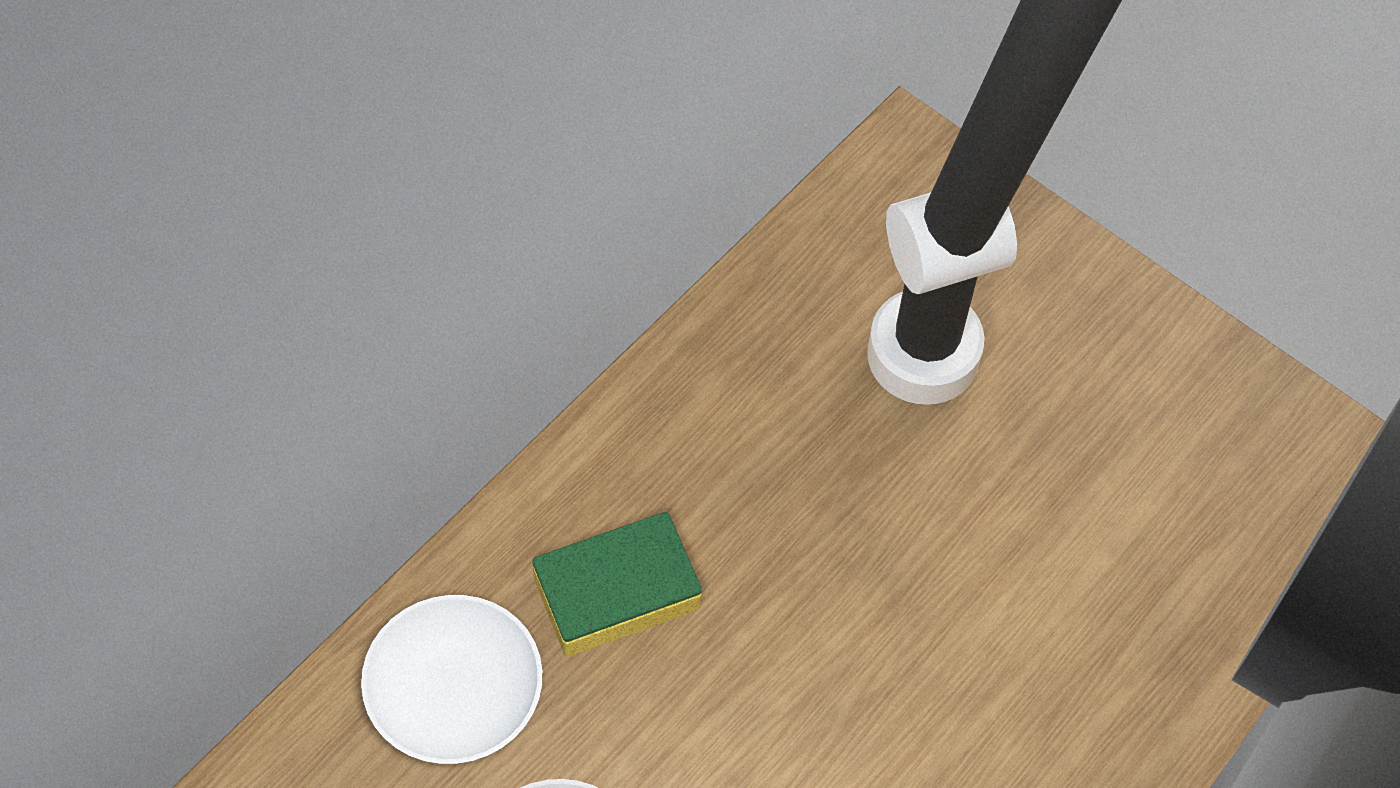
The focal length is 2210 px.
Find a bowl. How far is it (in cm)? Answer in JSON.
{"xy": [451, 679], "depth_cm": 143.4}
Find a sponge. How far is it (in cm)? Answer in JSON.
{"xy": [617, 583], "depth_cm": 144.0}
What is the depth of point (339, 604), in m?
2.21
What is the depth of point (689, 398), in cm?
154.4
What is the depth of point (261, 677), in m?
2.17
